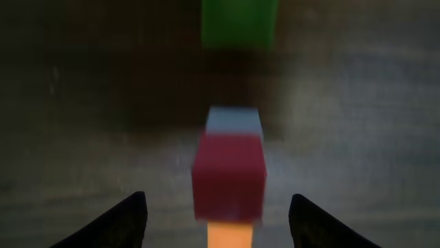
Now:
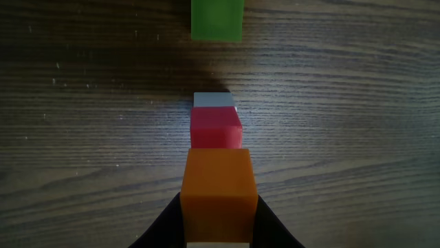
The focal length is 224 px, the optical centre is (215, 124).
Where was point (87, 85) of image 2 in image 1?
[89, 96]
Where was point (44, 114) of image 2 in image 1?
[45, 126]
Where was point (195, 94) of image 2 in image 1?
[211, 108]
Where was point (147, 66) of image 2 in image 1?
[155, 75]
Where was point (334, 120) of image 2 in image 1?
[399, 151]
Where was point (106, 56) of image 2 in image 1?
[109, 63]
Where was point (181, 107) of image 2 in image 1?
[195, 125]
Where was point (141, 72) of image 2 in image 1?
[149, 82]
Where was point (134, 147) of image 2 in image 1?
[140, 167]
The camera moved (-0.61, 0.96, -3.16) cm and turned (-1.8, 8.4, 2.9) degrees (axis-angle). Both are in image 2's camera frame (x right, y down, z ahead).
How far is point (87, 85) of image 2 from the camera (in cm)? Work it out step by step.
In image 1: (89, 96)
Lens distortion: small
Without the rotation = (89, 96) rotated by (1.8, -8.4, -2.9) degrees = (39, 94)
Parallax in x = 39 - 87 = -48 px
Pixels from centre = 39 - 215 = -176 px
Depth = (focal length * move right - pixels from centre * move ahead) / parallax = (224 * (-0.61) - (-176) * (-3.16)) / (-48) = (-136.64 - 556.16) / (-48) = -692.8 / (-48) = 14.4 cm
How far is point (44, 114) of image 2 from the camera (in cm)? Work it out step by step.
In image 1: (45, 126)
Lens distortion: small
Without the rotation = (45, 126) rotated by (1.8, -8.4, -2.9) degrees = (-13, 129)
Parallax in x = -13 - 44 = -57 px
Pixels from centre = -13 - 215 = -228 px
Depth = (focal length * move right - pixels from centre * move ahead) / parallax = (224 * (-0.61) - (-228) * (-3.16)) / (-57) = (-136.64 - 720.48) / (-57) = -857.12 / (-57) = 15.0 cm
